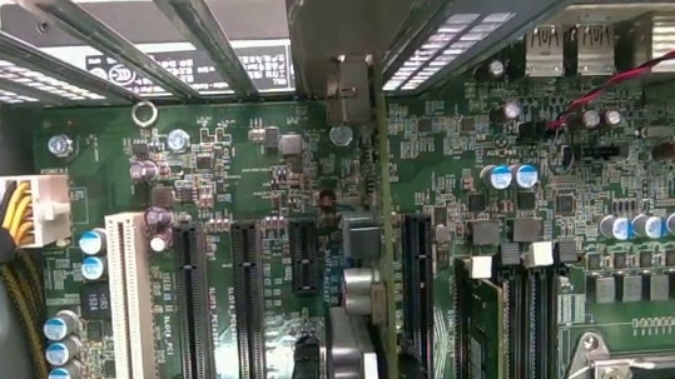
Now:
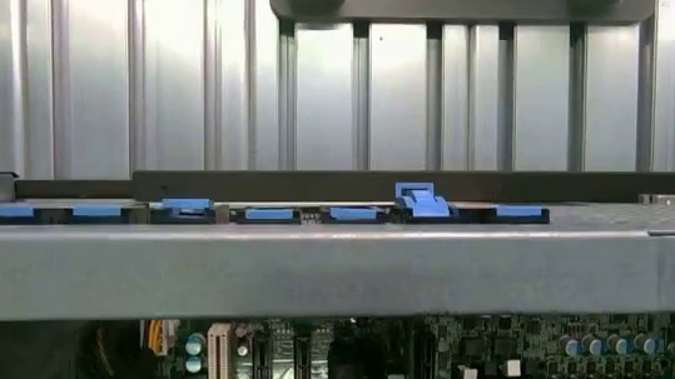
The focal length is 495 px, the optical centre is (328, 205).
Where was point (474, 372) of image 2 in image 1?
[486, 260]
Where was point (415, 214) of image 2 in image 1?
moved
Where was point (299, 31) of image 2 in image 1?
out of view
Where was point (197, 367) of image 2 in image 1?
[97, 271]
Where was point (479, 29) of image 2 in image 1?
out of view
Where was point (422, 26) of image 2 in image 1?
out of view
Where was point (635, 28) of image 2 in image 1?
out of view
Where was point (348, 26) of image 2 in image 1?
out of view
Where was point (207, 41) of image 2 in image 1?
out of view
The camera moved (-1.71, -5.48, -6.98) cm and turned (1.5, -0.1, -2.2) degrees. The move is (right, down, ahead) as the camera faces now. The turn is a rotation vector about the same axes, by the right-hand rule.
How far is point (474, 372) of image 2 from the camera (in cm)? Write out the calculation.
In image 1: (486, 260)
Lens distortion: small
Corrected for the turn = (486, 260) rotated by (-1.5, 0.1, 2.2) degrees = (485, 279)
Parallax in y = 279 - 372 = -93 px
Pixels from centre = 279 - 205 = 74 px
Depth = (focal length * move down - pixels from centre * move ahead) / parallax = (495 * (-5.48) - 74 * (-6.98)) / (-93) = (-2712.6 - (-516.52)) / (-93) = -2196.08 / (-93) = 23.6 cm
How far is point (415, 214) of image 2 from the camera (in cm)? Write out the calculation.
In image 1: it moved, so can't triangulate
Estimated depth: about 12.2 cm
